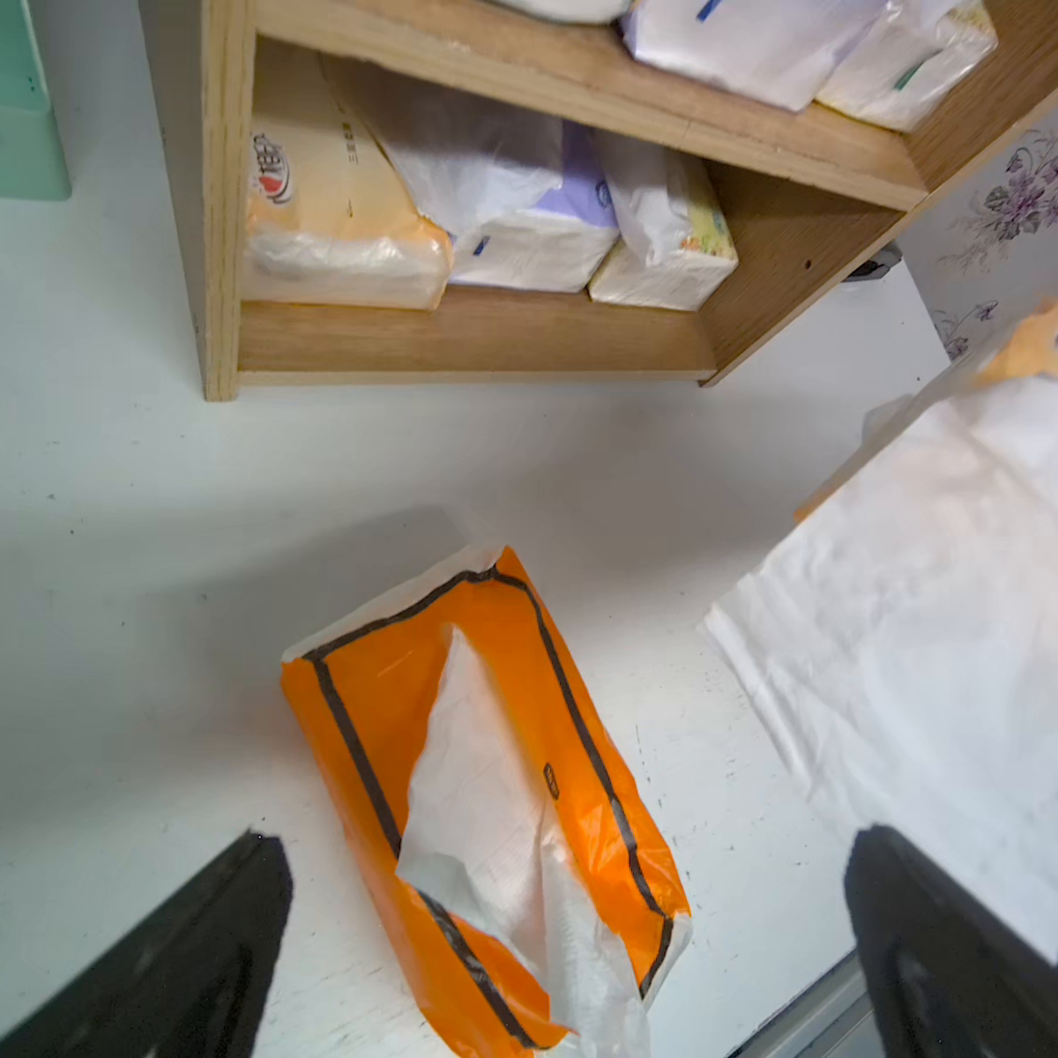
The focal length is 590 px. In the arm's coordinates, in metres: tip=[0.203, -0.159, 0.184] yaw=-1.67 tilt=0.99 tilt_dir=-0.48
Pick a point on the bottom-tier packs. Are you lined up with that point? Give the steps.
Bottom-tier packs: at (487, 218)
Spot straight below the gripper: (417, 837)
Offset right in the image ≈ 0.011 m
Offset up in the image ≈ 0.243 m
Image right, in the arm's axes = (cos(yaw), sin(yaw)) = (cos(-1.67), sin(-1.67)) = (-0.099, -0.995)
Image up, in the arm's axes = (-sin(yaw), cos(yaw)) = (0.995, -0.099)
Move = offset right × image right + offset up × image up = 0.011 × (-0.099, -0.995) + 0.243 × (0.995, -0.099) = (0.241, -0.035) m
New position = tip + move = (0.203, -0.159) + (0.241, -0.035) = (0.444, -0.194) m
Length of the move = √(0.241² + (-0.035)²) = 0.244 m
Lined up (within 0.02 m)? 0.244 ≥ 0.02, so no
